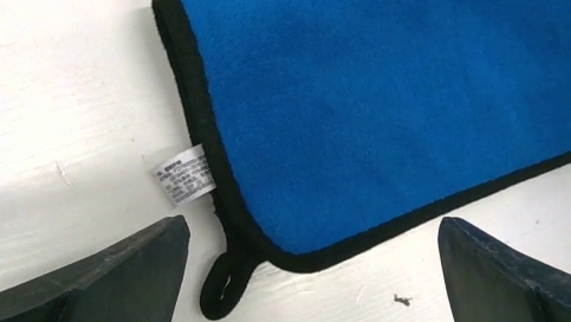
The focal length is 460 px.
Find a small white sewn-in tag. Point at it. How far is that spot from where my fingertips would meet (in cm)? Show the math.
Where the fingertips would meet: at (312, 226), depth ≈ 14.9 cm
Small white sewn-in tag: at (183, 175), depth ≈ 21.1 cm
Ahead = object depth - fingertip depth = 21.1 - 14.9 = 6.2 cm
Right of the fingertips ≈ -6.1 cm
Down from the fingertips ≈ -1.6 cm
Distance = √(ahead² + right² + down²) = √(6.2² + (-6.1)² + (-1.6)²) = 8.8 cm
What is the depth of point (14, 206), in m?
0.18
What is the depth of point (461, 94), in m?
0.27
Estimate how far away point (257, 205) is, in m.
0.21
